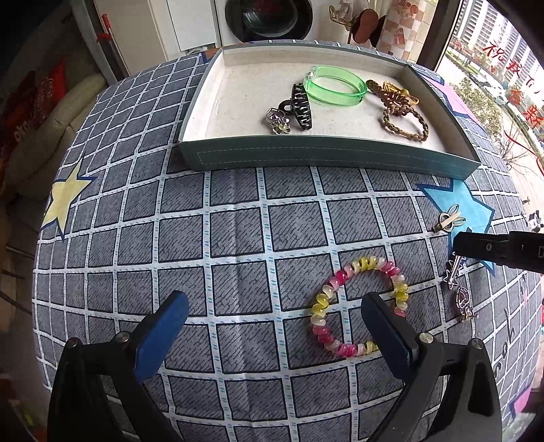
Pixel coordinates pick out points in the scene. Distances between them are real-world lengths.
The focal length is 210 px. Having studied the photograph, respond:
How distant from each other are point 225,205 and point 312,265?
7.5cm

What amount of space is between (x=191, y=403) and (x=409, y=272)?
0.603ft

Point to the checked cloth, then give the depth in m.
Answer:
(237,238), 0.143 m

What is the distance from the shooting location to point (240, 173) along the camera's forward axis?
0.531 feet

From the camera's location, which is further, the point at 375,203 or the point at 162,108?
the point at 162,108

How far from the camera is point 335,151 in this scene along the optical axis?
0.14 m

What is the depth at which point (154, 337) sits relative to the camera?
6.9 centimetres

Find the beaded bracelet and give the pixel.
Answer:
(343, 275)

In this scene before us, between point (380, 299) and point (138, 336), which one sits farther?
point (380, 299)

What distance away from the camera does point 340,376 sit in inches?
4.25

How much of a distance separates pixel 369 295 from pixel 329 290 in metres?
0.03

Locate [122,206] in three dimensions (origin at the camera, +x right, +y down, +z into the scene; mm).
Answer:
(-140, -24, 155)

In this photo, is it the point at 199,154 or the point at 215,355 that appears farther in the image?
the point at 199,154

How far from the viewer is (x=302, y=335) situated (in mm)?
120

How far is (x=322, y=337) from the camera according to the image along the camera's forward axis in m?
0.11

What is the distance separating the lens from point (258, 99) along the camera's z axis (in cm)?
19.3

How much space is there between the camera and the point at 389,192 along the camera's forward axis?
15.5cm

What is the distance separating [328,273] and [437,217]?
0.12 metres

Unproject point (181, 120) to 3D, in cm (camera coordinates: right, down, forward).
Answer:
(-10.2, -12.3, 19.1)
